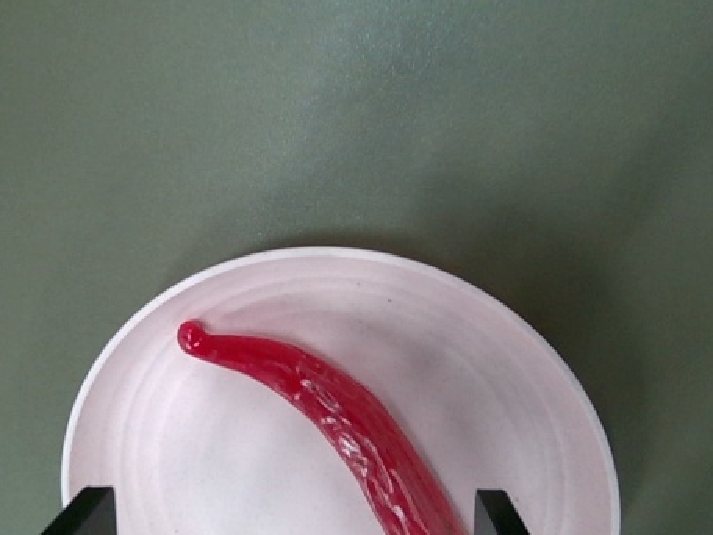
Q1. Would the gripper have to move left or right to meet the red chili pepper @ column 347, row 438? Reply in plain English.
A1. From the hand's current position, the red chili pepper @ column 347, row 438 is to the right.

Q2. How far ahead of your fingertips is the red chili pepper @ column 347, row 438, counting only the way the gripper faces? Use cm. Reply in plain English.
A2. For the fingertips to be even with the red chili pepper @ column 347, row 438, the arm must advance 4.4 centimeters.

